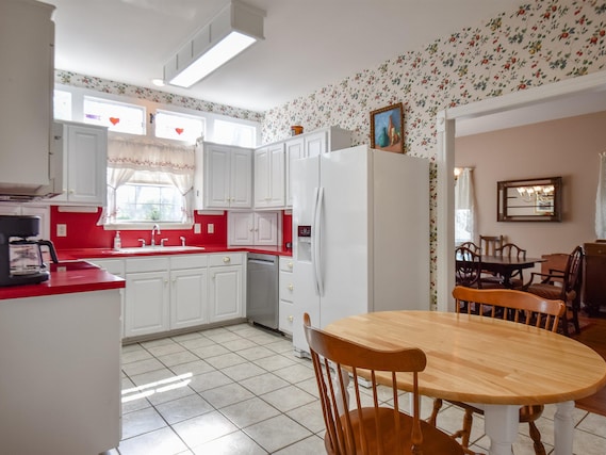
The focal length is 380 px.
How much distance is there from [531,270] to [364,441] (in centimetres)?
585

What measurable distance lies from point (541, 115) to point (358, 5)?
414cm

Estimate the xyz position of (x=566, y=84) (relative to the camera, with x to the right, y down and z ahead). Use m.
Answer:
(1.66, -0.90, 2.37)

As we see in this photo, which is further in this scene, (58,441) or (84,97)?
(84,97)

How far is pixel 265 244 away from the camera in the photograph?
5.01 metres

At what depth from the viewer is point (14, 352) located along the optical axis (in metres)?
1.70

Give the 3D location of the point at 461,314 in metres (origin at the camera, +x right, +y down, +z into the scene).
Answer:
(0.83, 0.45, 1.96)

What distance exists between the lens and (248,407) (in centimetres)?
250

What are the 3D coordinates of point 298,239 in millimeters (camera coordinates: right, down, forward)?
(-38, 106, 3438)

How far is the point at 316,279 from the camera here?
10.3 ft

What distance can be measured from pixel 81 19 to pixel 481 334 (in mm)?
3406

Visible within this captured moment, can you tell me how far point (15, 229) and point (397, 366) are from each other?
1797 mm

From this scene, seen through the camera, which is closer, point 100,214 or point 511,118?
point 100,214

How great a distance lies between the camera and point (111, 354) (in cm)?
194

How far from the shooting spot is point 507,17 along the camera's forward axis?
2679 mm

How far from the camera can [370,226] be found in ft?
9.10

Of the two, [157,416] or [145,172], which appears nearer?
[157,416]

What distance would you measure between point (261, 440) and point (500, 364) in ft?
4.71

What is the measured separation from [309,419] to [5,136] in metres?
2.21

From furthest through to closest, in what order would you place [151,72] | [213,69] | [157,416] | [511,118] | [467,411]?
[511,118] → [151,72] → [213,69] → [157,416] → [467,411]

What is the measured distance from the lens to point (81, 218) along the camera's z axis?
157 inches

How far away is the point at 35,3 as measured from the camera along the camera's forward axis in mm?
1781

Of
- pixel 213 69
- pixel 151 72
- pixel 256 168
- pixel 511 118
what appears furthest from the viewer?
pixel 511 118
